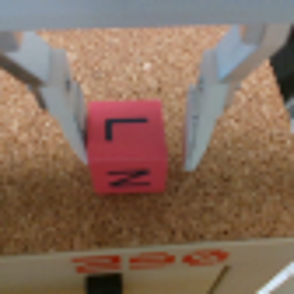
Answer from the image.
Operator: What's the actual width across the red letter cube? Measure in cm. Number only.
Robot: 3.7
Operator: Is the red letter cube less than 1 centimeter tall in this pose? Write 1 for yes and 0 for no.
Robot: 0
